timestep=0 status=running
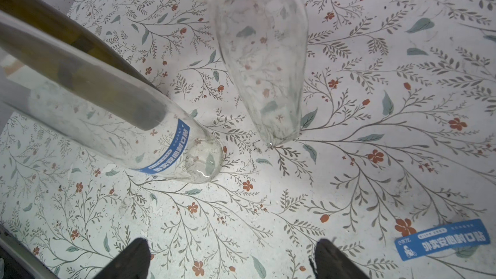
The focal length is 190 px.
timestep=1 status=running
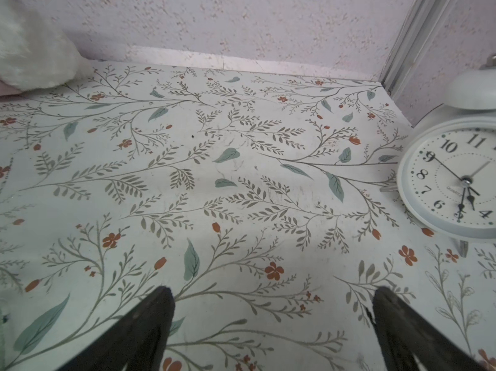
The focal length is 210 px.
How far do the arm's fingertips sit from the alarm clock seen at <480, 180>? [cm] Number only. 19.1
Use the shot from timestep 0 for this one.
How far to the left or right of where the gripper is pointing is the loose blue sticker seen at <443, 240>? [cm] 21.9 to the right
